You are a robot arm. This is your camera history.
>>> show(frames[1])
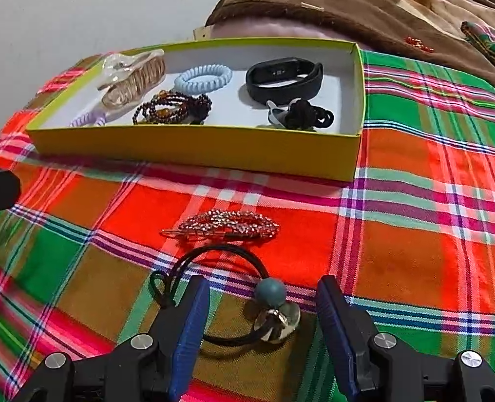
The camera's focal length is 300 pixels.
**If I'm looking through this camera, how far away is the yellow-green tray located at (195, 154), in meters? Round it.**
0.18 m

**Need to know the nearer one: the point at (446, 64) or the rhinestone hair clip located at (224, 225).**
The rhinestone hair clip located at (224, 225)

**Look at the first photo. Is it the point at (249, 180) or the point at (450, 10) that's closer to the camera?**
The point at (249, 180)

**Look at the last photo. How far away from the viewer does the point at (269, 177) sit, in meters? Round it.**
0.18 m

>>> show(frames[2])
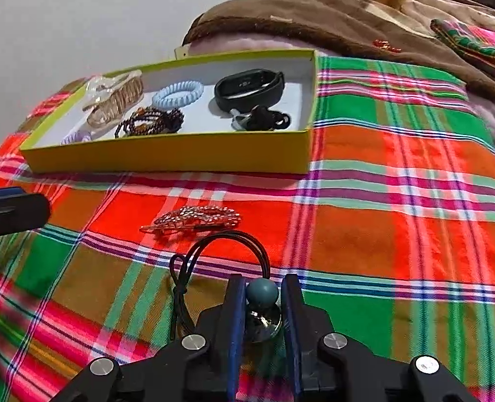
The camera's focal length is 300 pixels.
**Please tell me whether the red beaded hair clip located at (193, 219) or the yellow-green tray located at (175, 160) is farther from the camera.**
The yellow-green tray

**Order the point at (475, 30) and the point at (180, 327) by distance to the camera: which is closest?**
The point at (180, 327)

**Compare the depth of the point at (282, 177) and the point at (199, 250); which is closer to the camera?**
The point at (199, 250)

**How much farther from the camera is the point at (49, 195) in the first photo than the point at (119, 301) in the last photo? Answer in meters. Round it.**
0.05 m

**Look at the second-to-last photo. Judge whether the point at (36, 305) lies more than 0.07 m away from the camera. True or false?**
True

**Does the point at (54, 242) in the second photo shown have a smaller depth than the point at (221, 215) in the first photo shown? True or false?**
False

